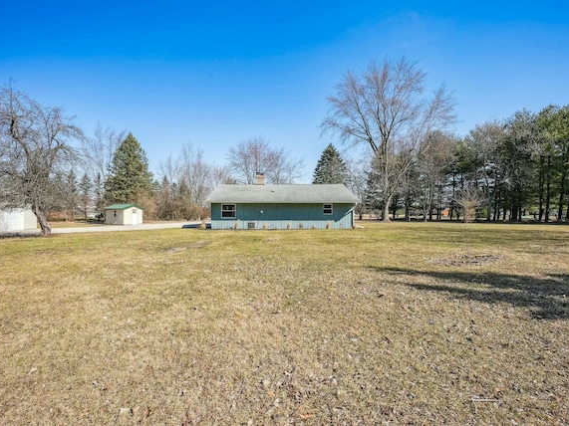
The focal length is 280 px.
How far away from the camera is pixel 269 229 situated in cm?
2138

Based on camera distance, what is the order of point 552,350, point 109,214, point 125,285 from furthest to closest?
point 109,214, point 125,285, point 552,350

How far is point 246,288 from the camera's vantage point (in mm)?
5981

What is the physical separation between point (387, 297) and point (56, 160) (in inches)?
724

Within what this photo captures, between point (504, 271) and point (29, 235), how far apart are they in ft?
76.8

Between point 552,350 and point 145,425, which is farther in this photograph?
point 552,350

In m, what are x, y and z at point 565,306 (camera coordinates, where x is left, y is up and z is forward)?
(-4.78, -1.59, 4.86)

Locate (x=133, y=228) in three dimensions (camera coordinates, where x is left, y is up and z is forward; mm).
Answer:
(12882, -1314, 23125)

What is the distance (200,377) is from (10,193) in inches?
683

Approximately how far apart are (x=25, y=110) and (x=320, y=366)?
19.6 meters

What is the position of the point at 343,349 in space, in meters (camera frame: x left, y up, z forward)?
(-0.72, -1.68, 3.41)

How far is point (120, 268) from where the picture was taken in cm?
776

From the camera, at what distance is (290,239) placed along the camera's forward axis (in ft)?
48.9

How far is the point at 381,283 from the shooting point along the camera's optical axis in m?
6.32

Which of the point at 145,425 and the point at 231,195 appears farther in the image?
the point at 231,195

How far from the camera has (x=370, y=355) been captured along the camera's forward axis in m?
3.26

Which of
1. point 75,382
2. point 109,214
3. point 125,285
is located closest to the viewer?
point 75,382

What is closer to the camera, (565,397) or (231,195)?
(565,397)

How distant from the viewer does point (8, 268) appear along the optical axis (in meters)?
7.69

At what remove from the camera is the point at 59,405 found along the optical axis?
2.40 metres

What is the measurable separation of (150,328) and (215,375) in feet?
5.40

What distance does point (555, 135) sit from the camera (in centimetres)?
2826

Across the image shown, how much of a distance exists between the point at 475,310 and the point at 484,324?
2.16ft
